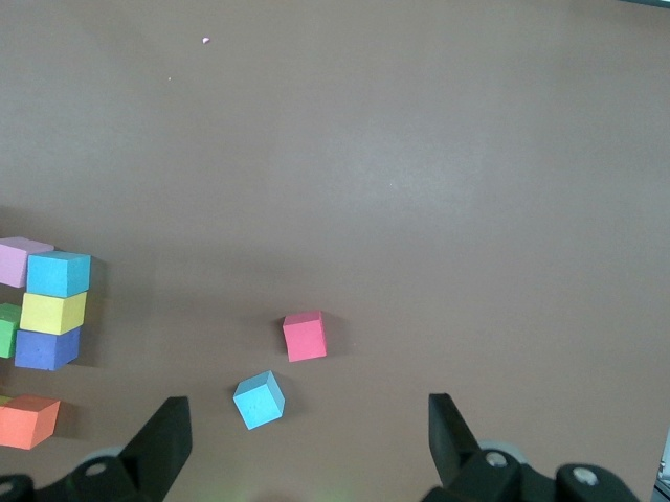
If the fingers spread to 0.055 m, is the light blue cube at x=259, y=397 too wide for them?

yes

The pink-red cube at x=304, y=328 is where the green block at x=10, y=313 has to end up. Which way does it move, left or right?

right

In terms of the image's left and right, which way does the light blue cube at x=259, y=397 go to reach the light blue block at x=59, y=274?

left

